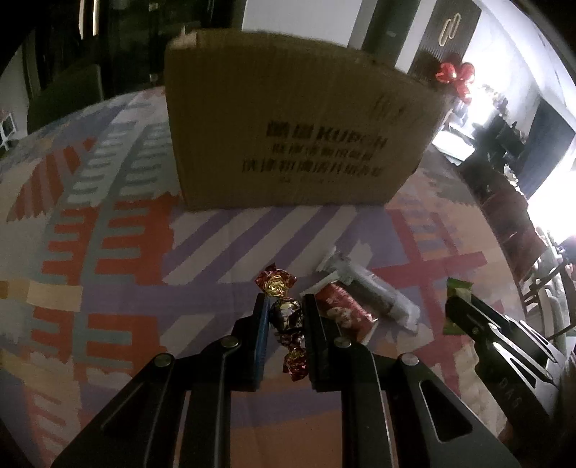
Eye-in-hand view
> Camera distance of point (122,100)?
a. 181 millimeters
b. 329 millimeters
b
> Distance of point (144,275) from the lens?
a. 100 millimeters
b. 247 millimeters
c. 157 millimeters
c
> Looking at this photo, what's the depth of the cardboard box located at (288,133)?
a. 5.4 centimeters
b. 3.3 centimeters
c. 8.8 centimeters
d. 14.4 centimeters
d
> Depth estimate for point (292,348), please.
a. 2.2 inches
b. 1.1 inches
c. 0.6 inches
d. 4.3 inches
d
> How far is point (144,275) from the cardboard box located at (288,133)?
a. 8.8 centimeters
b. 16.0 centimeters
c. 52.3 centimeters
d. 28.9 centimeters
b
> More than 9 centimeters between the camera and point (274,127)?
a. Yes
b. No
a
